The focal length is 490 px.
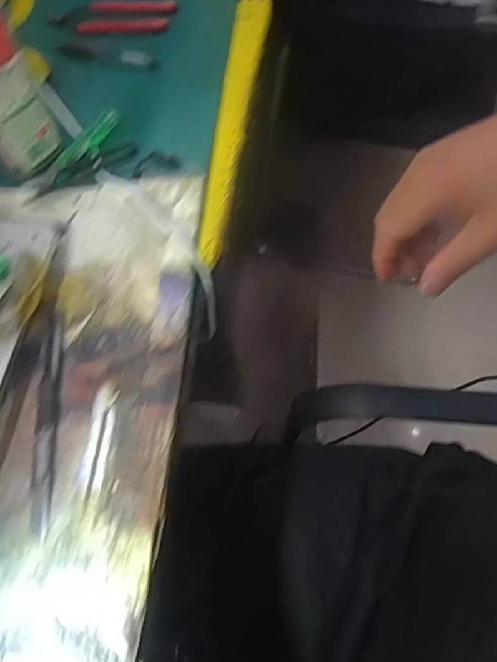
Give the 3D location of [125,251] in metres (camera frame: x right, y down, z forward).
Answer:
(-0.090, -0.058, 0.357)

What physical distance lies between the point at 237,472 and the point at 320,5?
0.678m

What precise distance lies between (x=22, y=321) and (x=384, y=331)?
0.853 meters

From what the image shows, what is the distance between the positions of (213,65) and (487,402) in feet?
1.318

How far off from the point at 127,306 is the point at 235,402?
2.584 ft

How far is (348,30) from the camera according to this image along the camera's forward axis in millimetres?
742

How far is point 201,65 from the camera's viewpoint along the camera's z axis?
0.467 meters

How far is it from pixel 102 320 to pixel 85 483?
0.356 ft

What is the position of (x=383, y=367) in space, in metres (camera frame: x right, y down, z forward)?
(0.294, 0.079, 1.068)

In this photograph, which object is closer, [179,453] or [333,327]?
[179,453]

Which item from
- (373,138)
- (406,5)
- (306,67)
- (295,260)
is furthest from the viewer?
(295,260)

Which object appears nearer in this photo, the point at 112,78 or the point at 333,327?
the point at 112,78

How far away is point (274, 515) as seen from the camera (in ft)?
1.510

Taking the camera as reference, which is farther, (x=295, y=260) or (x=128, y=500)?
(x=295, y=260)

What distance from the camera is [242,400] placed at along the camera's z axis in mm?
1107

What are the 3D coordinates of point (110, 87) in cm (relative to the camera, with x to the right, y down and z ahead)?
(-13.6, -24.1, 48.2)

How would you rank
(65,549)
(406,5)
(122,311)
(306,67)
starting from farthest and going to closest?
(306,67)
(406,5)
(122,311)
(65,549)

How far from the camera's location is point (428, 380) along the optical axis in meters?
1.048

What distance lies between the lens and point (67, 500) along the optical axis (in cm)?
28.3

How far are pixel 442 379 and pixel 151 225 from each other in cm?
85.2

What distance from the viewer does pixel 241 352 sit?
1107 millimetres

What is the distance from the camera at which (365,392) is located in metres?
0.452

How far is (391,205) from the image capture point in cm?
31.2
